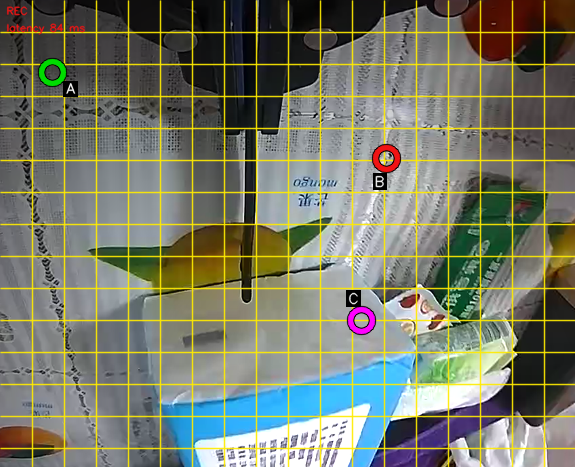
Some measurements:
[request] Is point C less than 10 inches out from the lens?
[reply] Yes.
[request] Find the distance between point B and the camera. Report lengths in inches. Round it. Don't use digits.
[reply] Six inches.
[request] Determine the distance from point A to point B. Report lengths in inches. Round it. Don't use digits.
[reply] Five inches.
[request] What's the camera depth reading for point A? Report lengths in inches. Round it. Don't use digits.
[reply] Four inches.
